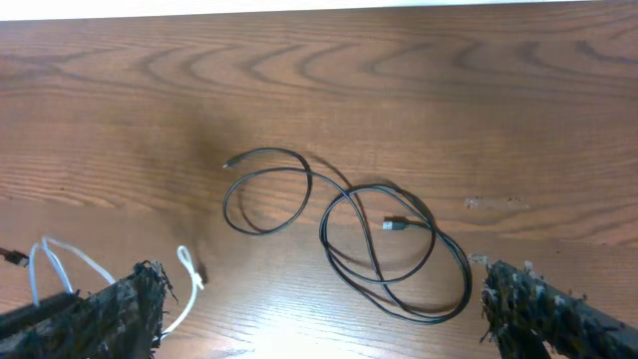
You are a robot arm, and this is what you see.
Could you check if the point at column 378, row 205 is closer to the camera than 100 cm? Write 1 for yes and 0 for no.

1

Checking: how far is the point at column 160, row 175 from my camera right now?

Its depth is about 52.9 cm.

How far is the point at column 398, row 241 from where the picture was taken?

Around 45.5 cm.

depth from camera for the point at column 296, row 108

51.2 cm or so.

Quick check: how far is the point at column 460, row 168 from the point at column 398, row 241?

roughly 13.7 cm

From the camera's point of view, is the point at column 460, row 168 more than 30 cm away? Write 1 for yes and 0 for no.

1

